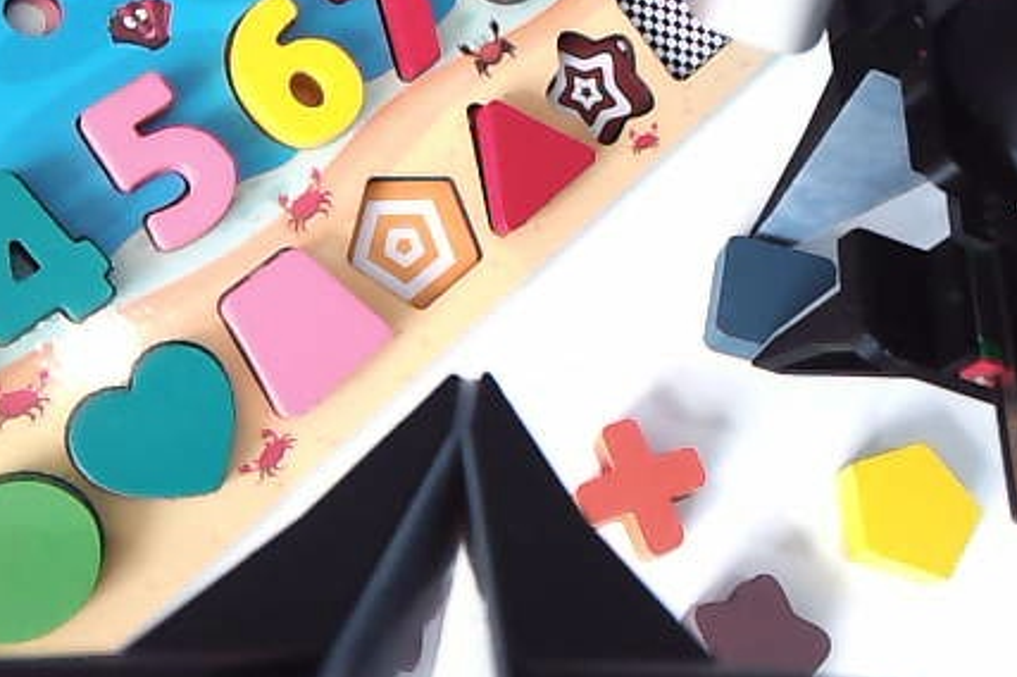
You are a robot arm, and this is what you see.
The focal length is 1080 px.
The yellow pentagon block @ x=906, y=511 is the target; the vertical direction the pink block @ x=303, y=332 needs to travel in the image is down.
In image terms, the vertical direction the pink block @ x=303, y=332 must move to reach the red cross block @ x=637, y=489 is down.
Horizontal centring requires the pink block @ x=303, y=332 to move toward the right.
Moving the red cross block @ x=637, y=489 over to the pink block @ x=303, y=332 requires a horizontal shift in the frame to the left.
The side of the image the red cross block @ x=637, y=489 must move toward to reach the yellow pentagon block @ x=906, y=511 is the right.
